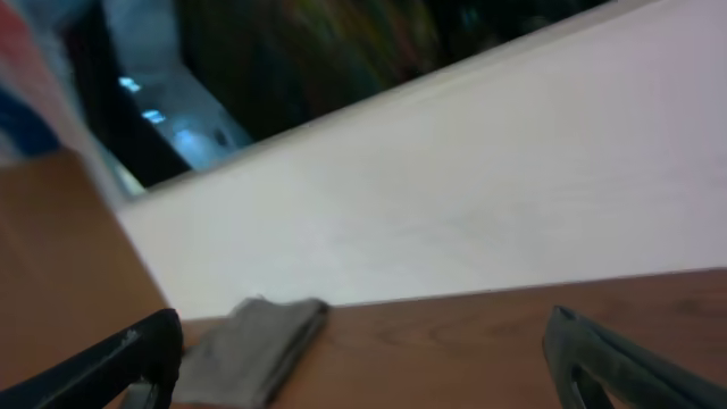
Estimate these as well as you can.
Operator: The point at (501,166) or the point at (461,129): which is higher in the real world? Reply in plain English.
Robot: The point at (461,129) is higher.
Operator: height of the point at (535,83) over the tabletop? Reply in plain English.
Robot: Its height is 30.7 cm.
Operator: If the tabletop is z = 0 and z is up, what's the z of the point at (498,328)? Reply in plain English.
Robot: Its height is 0.0 cm.
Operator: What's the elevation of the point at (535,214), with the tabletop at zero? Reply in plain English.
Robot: It's 12.6 cm up.
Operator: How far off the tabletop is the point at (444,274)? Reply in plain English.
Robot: It's 4.6 cm up.
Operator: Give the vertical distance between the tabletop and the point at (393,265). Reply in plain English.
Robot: Its height is 7.7 cm.
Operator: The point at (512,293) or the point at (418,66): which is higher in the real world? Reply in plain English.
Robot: It's the point at (418,66).
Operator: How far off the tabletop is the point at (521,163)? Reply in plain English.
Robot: Its height is 20.7 cm.
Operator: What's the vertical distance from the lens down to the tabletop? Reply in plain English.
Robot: It's 38.3 cm up.
